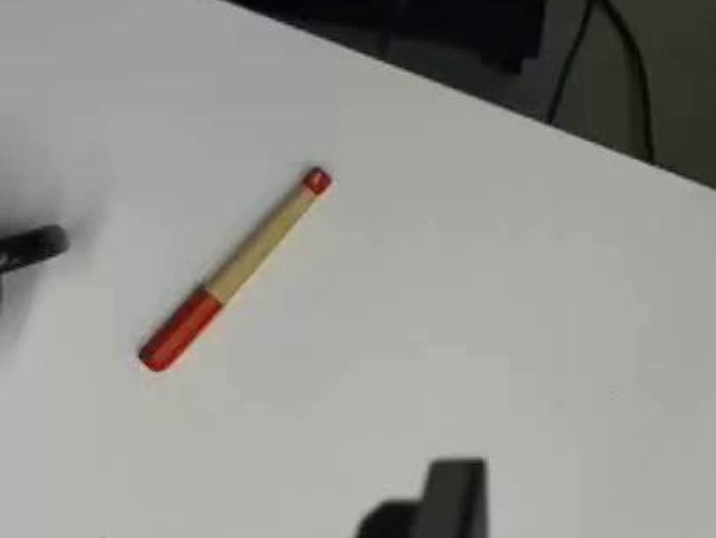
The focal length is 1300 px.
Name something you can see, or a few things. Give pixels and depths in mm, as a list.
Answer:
- pen (234,271): 676 mm

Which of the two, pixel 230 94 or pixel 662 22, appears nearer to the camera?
pixel 230 94

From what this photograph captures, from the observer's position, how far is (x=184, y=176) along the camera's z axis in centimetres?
69.1

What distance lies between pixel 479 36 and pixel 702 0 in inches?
11.99

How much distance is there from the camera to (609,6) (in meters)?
1.434

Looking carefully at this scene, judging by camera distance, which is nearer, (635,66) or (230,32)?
(230,32)

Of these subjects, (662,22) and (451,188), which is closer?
(451,188)

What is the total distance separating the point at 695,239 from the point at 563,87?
75.7 cm

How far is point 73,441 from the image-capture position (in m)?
0.691

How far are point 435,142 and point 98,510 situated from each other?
25.7 cm

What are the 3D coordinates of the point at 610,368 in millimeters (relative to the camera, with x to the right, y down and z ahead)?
(139, 55, 702)

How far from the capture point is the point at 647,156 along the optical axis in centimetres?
144.0

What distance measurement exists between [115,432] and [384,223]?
0.570 ft

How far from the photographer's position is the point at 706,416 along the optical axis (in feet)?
2.314

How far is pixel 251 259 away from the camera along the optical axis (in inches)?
26.69

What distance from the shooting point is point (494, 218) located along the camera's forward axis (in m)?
0.698

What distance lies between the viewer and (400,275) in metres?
0.696

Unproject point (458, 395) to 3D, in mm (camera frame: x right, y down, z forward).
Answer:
(54, 68, 699)
